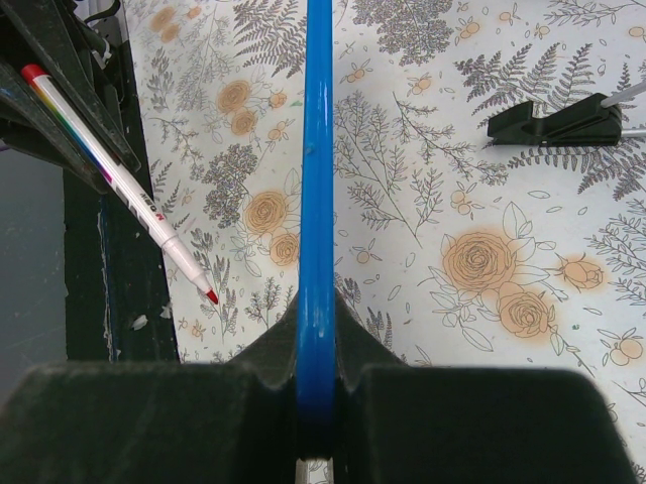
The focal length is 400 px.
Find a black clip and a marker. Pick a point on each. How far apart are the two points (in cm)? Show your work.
Black clip: pixel (586, 123), depth ~ 22.6 cm
Marker: pixel (122, 182), depth ~ 17.5 cm
Gap in the image plane ~ 24.5 cm
Depth gap = 22.6 - 17.5 = 5.1 cm
Straight-line distance = sqrt(gap in the image plane**2 + depth gap**2) = sqrt(24.5**2 + 5.1**2) = 25.0 cm
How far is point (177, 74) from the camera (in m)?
0.452
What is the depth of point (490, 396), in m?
0.039
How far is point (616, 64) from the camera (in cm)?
25.9
